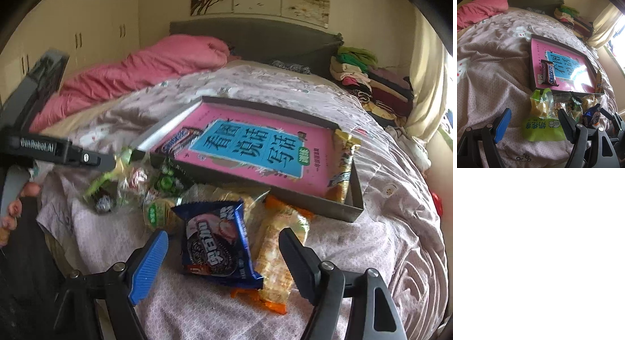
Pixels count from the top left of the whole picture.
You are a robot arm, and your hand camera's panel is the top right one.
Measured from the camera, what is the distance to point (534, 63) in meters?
0.212

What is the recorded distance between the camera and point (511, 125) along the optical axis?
4.38 inches

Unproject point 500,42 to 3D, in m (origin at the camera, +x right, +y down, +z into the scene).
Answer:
(-0.105, -0.116, 0.174)

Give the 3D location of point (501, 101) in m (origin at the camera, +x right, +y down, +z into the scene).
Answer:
(-0.063, 0.028, 0.114)

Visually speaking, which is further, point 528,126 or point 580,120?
point 580,120

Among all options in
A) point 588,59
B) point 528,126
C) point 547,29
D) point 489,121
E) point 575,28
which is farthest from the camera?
point 575,28

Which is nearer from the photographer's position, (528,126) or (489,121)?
(489,121)

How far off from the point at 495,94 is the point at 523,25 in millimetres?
408

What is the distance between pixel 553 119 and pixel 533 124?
3.3cm

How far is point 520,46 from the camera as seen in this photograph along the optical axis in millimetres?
212

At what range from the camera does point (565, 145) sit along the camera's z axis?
0.434ft

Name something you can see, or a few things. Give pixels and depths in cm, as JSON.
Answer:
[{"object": "quilt", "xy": [483, 72], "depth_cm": 13.5}, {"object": "green milk-snack packet", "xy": [543, 130], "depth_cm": 10.7}, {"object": "tray", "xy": [558, 43], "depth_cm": 30.0}]

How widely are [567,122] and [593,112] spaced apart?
130mm

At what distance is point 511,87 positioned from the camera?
0.416ft

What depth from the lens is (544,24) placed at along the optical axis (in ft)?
1.753

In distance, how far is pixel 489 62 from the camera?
0.162 metres

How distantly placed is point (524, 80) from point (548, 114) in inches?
3.49

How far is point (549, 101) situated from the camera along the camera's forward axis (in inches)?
5.25
